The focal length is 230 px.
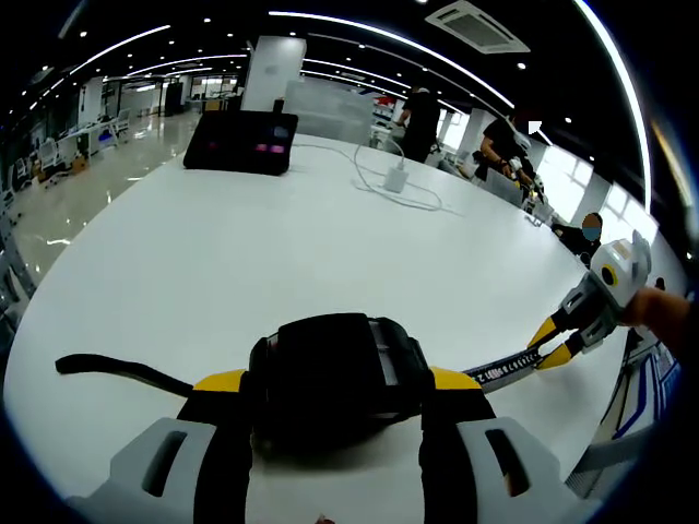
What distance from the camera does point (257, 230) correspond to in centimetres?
26.9

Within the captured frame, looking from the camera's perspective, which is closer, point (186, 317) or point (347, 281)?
point (186, 317)

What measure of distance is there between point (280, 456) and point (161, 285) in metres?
0.179

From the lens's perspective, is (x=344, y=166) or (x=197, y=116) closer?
(x=344, y=166)

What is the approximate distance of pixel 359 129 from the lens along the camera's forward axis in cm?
102.4

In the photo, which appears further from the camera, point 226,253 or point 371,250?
point 371,250

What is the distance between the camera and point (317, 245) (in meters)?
0.277

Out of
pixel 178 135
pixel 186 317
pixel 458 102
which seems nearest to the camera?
pixel 186 317

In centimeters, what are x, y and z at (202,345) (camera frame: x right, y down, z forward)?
(-10.6, 6.0, 14.2)

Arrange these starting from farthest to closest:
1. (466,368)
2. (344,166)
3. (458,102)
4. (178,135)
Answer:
(458,102), (178,135), (344,166), (466,368)

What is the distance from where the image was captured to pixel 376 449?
4.58 inches

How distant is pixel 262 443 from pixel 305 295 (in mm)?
135

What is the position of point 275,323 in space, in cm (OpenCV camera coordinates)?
(-5.5, 4.8, 17.8)

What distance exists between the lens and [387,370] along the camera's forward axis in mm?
77

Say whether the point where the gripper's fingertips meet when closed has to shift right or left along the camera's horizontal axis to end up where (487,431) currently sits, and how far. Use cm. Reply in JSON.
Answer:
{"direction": "right", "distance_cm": 4.3}

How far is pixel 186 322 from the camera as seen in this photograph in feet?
0.495

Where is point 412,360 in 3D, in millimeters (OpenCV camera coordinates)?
(27, 38, 84)

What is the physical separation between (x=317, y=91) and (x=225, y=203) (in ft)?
3.043

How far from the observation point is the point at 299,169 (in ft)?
1.600

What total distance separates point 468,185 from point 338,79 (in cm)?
608.3

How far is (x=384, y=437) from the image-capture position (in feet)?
0.405

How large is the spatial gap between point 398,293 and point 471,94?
609.1 cm

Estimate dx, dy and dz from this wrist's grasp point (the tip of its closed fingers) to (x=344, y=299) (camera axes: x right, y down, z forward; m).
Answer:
(-0.003, -0.025, 0.104)

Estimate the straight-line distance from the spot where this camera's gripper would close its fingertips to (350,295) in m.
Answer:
0.113

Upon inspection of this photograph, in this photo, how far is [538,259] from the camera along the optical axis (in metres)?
0.517

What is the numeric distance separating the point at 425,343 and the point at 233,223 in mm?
263

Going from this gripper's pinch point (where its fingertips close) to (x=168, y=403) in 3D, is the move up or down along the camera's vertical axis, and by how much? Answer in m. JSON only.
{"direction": "down", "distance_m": 0.032}
